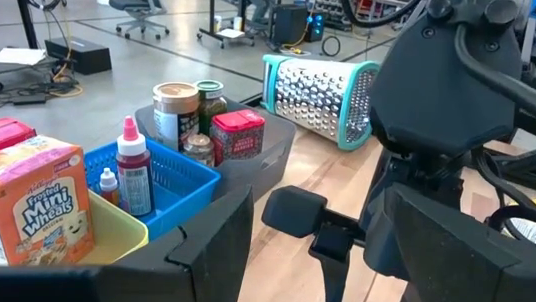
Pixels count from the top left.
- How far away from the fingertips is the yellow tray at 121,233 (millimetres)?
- 272 millimetres
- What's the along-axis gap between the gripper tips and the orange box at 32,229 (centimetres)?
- 12.2 centimetres
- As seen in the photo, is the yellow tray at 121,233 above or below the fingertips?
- below
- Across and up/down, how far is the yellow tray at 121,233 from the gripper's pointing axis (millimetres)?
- 175 millimetres to the left, then 131 millimetres down
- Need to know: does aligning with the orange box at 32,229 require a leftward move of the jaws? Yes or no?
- yes
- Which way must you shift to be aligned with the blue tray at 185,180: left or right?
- left
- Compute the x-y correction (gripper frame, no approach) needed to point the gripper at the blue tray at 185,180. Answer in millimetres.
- 146 millimetres to the left, then 127 millimetres down
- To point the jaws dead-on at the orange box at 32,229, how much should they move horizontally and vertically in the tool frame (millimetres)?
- 221 millimetres to the left, then 99 millimetres down
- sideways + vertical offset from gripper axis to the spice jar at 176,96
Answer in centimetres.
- 16.4 centimetres to the left, then 3.2 centimetres down
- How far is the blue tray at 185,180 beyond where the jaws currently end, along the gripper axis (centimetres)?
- 26.7 centimetres
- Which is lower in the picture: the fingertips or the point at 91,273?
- the point at 91,273
